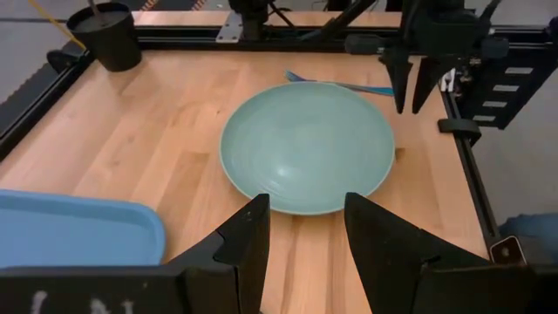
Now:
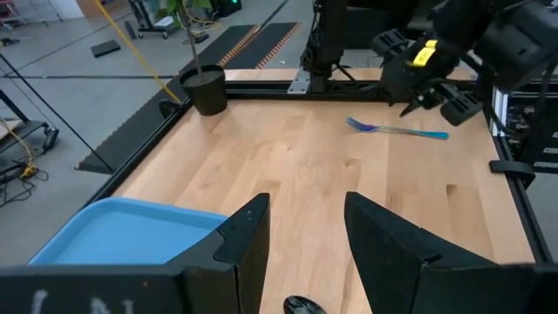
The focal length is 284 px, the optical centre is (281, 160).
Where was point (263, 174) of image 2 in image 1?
[188, 145]
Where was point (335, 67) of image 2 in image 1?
[271, 11]
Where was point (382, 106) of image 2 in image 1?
[325, 57]
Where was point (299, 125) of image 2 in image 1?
[231, 81]
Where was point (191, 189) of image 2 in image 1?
[95, 170]
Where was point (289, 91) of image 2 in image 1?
[217, 39]
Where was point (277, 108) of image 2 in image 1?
[205, 61]
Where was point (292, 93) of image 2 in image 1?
[222, 42]
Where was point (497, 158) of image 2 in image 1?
[445, 116]
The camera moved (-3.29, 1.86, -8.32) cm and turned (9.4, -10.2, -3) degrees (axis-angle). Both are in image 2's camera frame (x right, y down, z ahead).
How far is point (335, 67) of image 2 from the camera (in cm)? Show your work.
In image 1: (271, 11)
Lens distortion: small
Corrected for the turn = (271, 11) rotated by (-9.4, 10.2, 3) degrees = (327, 66)
Parallax in x = 327 - 335 = -8 px, too small to triangulate
Estimated depth ≈ 81.9 cm
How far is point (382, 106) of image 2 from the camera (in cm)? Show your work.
In image 1: (325, 57)
Lens distortion: small
Corrected for the turn = (325, 57) rotated by (-9.4, 10.2, 3) degrees = (380, 108)
Parallax in x = 380 - 382 = -2 px, too small to triangulate
Estimated depth ≈ 65.4 cm
